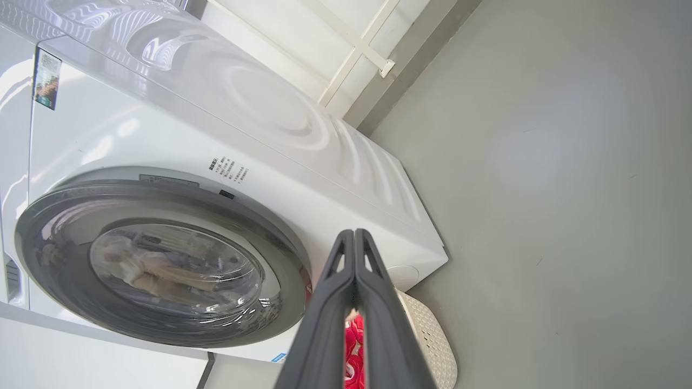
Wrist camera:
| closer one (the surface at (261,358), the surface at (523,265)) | surface at (523,265) |
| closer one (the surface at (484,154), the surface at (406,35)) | surface at (484,154) |
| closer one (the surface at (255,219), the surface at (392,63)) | surface at (255,219) |
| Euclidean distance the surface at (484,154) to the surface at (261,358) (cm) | 84.5 |
